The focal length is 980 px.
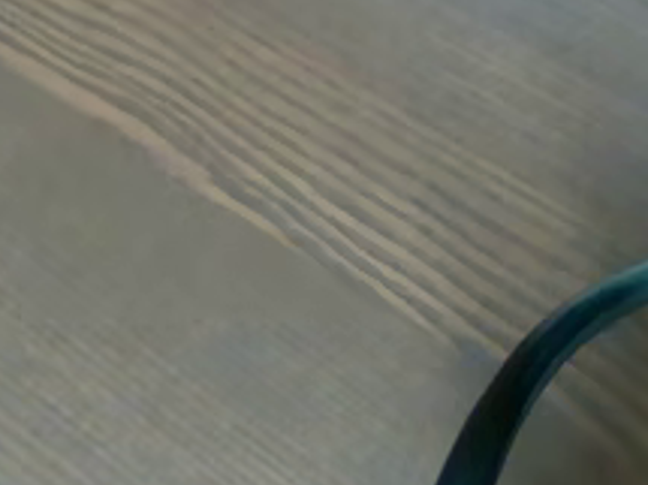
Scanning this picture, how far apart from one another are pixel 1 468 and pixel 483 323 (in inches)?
7.35

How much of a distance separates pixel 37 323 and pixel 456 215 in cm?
17.1

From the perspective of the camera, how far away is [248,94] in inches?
17.18

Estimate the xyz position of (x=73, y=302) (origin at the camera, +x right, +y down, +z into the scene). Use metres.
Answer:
(-0.096, 0.024, 0.392)

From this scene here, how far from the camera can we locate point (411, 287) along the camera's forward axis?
0.389m

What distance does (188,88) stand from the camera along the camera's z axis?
0.439 m

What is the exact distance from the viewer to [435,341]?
37.8 cm

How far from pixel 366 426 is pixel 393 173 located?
0.111m

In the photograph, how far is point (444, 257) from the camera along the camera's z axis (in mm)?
395

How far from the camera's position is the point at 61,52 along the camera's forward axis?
0.451m

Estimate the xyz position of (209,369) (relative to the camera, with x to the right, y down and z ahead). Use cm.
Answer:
(-4.2, 4.8, 37.6)

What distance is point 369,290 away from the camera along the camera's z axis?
38.9 cm

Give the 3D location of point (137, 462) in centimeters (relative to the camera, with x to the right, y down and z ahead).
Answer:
(-6.7, 8.0, 36.1)

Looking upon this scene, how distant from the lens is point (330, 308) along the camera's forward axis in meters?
0.386

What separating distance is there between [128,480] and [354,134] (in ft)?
0.559

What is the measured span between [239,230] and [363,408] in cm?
9.1

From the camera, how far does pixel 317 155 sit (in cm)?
42.0

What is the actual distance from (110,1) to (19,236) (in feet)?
0.409
